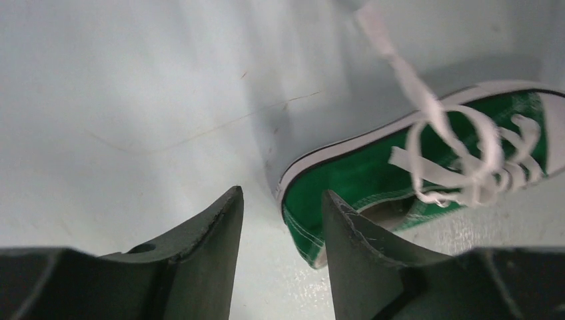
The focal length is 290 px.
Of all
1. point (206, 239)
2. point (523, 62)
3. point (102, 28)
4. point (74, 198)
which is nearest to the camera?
point (206, 239)

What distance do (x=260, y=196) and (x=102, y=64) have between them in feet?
0.476

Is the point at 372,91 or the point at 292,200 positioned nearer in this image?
the point at 292,200

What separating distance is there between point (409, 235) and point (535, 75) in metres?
0.178

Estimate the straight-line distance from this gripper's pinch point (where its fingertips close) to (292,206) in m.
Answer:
0.053

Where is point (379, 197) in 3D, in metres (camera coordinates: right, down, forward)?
(0.070, 0.027, 0.212)

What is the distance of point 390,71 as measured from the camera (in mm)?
224

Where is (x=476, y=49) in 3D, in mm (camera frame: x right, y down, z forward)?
(156, -90, 231)

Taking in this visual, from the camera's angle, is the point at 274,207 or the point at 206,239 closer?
the point at 206,239

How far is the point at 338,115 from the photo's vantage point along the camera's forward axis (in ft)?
0.742

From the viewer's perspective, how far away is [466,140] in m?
0.202

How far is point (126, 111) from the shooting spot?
0.199m

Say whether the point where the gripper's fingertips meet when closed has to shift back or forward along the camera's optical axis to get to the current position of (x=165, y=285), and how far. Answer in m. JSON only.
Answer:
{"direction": "back", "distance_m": 0.100}

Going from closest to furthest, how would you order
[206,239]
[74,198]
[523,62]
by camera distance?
[206,239], [74,198], [523,62]

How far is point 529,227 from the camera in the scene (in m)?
0.296

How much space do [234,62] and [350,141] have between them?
10.4 centimetres

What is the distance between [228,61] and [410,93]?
145 millimetres

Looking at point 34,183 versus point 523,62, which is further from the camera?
point 523,62

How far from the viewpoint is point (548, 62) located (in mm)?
245

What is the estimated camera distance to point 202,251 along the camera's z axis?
2.80 inches

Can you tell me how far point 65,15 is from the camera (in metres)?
0.177

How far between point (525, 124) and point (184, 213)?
0.263 metres

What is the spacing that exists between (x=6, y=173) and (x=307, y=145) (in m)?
0.214

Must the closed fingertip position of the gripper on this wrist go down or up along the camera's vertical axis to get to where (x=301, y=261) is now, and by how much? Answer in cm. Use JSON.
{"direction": "down", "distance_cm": 7.4}

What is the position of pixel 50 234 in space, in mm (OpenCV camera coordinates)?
(-177, 55, 214)

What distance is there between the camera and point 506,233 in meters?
0.293

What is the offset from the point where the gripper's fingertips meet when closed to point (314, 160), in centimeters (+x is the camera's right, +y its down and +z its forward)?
(2.5, -1.8, 6.3)
